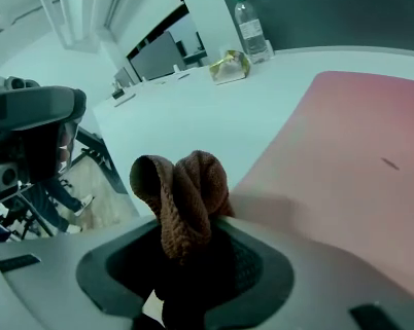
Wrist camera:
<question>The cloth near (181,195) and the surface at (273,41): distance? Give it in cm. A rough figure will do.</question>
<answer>Roughly 56 centimeters in a straight line.</answer>
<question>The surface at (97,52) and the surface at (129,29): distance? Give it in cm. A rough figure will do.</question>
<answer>Roughly 134 centimeters in a straight line.</answer>
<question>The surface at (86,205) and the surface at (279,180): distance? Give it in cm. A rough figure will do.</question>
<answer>Roughly 210 centimeters in a straight line.</answer>
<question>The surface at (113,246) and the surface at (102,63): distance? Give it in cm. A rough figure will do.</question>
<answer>Roughly 327 centimeters in a straight line.</answer>
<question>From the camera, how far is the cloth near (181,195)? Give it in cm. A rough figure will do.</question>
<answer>That's 10 centimeters.</answer>
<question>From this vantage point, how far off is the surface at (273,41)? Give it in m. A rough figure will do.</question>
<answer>Depth: 0.40 meters.</answer>
